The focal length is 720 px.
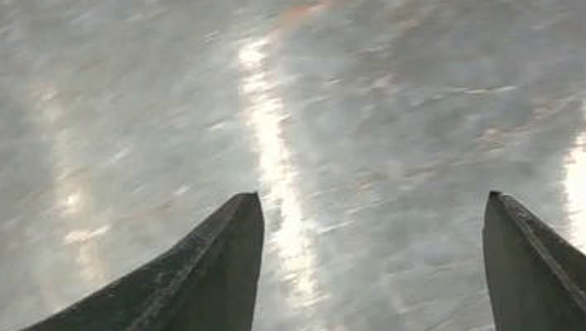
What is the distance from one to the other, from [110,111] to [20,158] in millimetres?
64

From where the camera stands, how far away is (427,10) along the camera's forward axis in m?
0.312

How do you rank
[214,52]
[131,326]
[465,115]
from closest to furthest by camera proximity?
[131,326] → [465,115] → [214,52]

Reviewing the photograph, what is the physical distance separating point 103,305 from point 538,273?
2.28 inches

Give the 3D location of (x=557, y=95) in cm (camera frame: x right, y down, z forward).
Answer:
(11.7, -3.1, 30.2)

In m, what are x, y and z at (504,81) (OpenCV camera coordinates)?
(0.095, -0.037, 0.309)

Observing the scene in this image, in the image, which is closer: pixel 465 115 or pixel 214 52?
pixel 465 115

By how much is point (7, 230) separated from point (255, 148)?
0.532 feet

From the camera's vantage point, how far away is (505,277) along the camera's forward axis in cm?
12.2

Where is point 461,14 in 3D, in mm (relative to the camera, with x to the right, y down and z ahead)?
(75, -67, 307)

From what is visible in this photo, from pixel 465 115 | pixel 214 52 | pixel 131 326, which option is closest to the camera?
pixel 131 326

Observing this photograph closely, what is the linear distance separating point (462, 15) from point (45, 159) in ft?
0.776

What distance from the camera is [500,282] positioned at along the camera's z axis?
0.410 ft

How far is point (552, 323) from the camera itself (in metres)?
0.089

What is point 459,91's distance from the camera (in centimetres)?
31.7

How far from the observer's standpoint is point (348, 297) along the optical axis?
364mm

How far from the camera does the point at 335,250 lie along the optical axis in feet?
1.181

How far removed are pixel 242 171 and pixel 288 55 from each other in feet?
0.212

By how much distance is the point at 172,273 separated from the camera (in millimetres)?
105

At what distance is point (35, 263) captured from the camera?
0.425 m

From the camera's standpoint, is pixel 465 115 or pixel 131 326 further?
pixel 465 115
